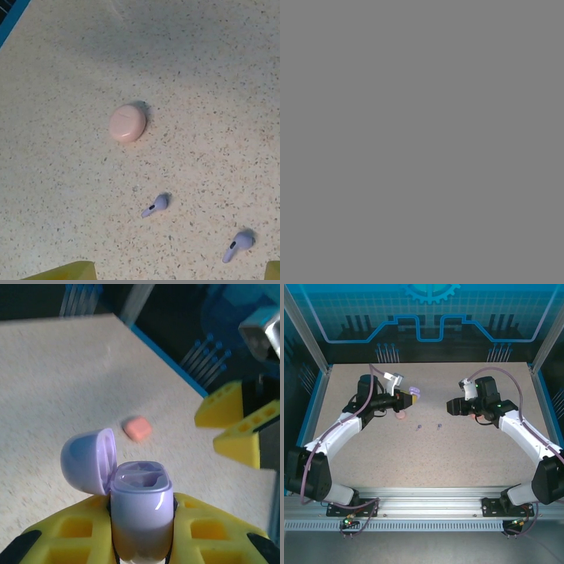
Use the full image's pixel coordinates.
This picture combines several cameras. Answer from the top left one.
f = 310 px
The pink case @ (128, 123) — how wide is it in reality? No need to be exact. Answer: Approximately 5 cm
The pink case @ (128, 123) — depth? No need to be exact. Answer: Approximately 37 cm
